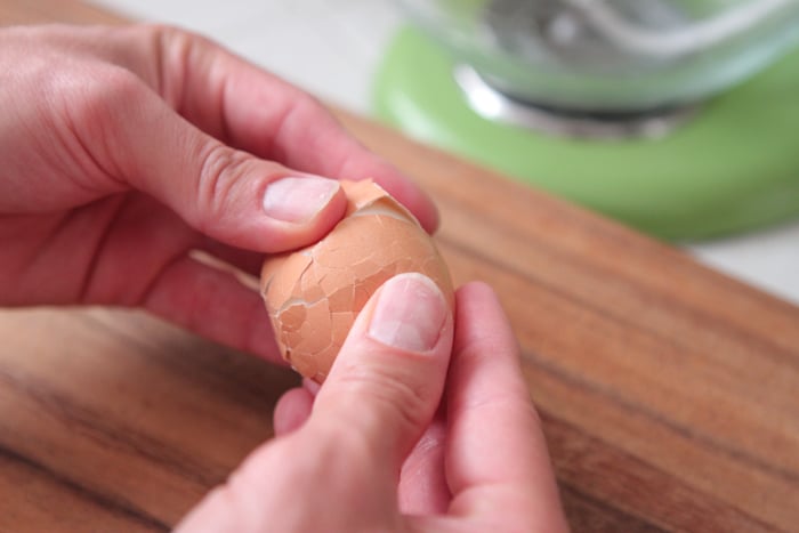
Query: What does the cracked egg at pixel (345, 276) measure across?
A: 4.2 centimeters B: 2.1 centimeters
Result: A
